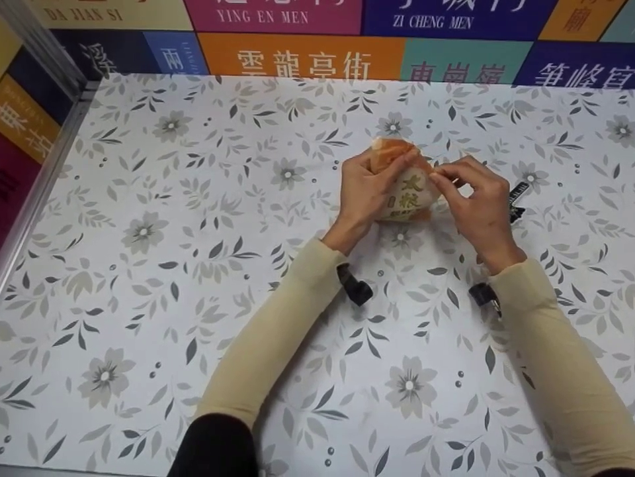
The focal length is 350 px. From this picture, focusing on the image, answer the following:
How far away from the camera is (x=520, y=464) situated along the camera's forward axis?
0.421 m

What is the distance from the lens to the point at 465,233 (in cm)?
44.4

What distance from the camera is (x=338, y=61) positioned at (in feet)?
2.214

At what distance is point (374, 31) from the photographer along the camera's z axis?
618 millimetres

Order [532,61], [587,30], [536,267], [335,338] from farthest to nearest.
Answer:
[532,61] > [587,30] > [335,338] > [536,267]

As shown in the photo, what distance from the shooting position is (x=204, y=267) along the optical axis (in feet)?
1.807

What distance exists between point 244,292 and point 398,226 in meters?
0.265

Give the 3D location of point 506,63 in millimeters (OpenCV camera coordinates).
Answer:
(354, -327, 648)

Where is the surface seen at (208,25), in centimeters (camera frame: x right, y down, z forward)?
(-19.6, -38.0, 63.8)

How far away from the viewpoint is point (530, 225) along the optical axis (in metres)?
0.556

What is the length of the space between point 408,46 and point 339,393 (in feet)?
1.971

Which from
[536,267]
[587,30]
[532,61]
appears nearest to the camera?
[536,267]

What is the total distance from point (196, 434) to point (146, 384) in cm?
14.2

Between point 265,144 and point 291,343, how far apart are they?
38.0 cm

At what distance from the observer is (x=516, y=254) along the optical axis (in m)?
0.429

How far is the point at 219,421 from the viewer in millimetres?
382

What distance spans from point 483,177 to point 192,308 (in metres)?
0.440

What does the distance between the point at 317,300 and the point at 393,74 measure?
492 millimetres

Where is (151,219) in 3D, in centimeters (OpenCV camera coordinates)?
(-27.7, -3.2, 59.2)

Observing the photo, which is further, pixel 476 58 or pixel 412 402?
pixel 476 58

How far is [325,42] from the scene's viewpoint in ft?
2.134

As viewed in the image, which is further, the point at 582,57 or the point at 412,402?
the point at 582,57
